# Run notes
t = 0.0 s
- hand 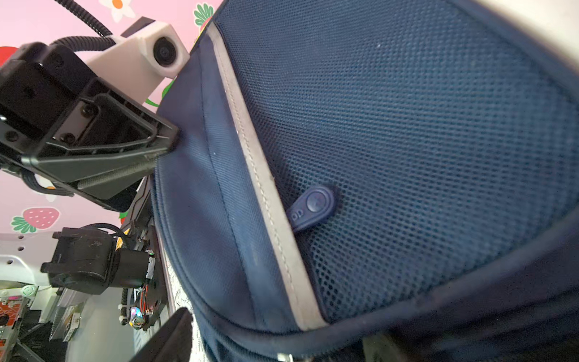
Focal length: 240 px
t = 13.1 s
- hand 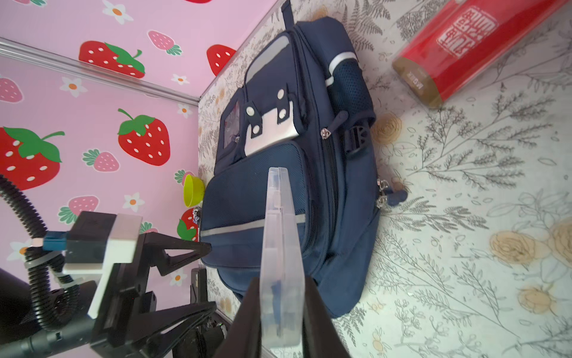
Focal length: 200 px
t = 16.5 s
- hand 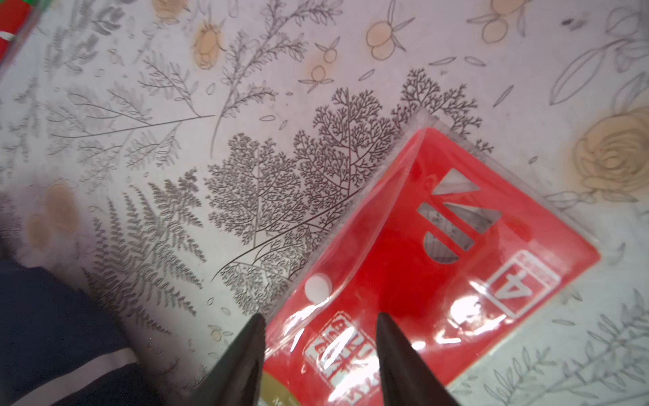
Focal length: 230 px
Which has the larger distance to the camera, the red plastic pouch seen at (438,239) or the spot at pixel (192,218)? the spot at pixel (192,218)
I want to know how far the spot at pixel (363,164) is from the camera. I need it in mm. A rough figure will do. approximately 108 millimeters
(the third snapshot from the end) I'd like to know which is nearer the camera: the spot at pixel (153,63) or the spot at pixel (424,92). the spot at pixel (424,92)
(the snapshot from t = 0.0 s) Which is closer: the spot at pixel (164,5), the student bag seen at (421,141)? the student bag seen at (421,141)
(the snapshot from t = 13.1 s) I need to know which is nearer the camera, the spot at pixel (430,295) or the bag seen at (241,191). the spot at pixel (430,295)
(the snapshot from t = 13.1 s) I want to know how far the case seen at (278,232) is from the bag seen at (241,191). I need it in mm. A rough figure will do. approximately 227 millimeters
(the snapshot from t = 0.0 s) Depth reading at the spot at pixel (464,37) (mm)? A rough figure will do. approximately 79 millimeters
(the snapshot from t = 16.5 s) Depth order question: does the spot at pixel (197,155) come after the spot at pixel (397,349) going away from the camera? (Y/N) Y
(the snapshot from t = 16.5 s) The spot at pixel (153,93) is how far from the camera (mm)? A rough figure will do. approximately 141 millimeters
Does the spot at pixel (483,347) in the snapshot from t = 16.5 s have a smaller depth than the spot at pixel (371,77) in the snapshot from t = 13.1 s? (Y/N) Y
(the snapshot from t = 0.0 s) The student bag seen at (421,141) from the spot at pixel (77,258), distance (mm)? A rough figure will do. approximately 454 millimeters
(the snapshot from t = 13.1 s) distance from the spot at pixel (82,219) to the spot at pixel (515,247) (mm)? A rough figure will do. approximately 359 millimeters
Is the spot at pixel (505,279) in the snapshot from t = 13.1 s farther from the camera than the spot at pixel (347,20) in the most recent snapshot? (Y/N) Y
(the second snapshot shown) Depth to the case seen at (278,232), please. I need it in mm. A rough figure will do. approximately 98 millimeters
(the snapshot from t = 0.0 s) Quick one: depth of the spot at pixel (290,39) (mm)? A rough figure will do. approximately 133 millimeters
